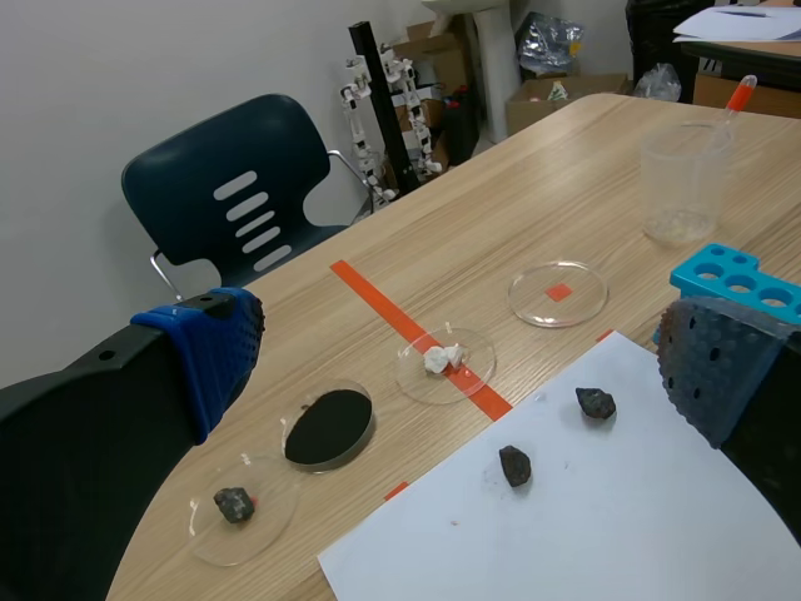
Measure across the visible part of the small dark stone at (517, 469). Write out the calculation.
True span ≈ 2.6 cm
Opposite edges: (510, 446), (522, 483)
Span in pixels = √((522 - 510)² + (483 - 446)²) = 39 px
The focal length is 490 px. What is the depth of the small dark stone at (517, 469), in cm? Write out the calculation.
Distance = focal length · true span / span in pixels = 490 · 2.6 / 39 = 32.7 cm
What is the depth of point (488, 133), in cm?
253.9
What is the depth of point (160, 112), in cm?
116.2
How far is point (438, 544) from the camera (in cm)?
32.8
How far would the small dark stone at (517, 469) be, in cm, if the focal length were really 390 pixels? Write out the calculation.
Distance = focal length · true span / span in pixels = 390 · 2.6 / 39 = 26.0 cm
